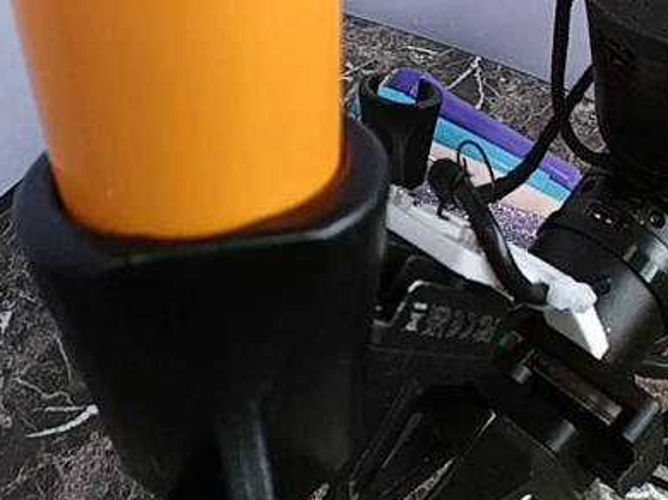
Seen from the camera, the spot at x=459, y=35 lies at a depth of seven hundred eighty-six millimetres.
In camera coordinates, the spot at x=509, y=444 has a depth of one hundred forty-eight millimetres.
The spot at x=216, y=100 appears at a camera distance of forty-five millimetres.
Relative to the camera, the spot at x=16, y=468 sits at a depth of three hundred nineteen millimetres.
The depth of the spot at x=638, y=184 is one hundred seventy-three millimetres.
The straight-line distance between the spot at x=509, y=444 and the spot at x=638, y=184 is ninety-one millimetres.
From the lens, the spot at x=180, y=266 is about fifty millimetres away.
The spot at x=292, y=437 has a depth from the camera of sixty-six millimetres.
